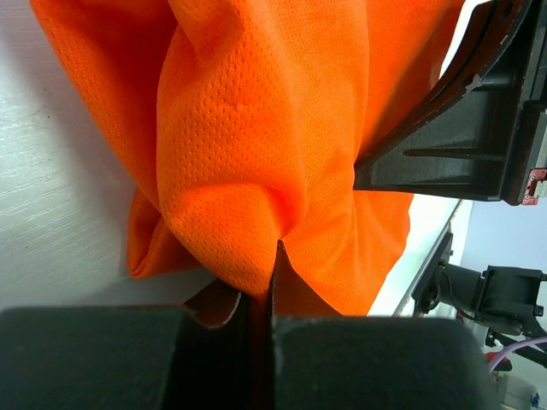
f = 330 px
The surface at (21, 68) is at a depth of 0.069m.
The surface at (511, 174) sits 0.174m from the camera.
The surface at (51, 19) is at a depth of 0.072m.
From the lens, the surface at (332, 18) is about 0.122m away.
